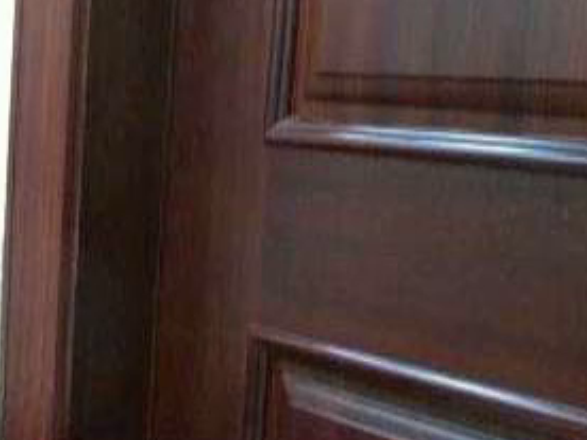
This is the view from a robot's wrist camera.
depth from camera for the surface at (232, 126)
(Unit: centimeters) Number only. 63.0
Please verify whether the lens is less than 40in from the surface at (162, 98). Yep.
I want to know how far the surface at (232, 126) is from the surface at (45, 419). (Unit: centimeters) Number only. 25.3
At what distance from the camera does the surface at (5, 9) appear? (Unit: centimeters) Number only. 65.6
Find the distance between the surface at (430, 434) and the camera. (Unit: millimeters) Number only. 523
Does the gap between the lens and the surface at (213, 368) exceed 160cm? Nope.
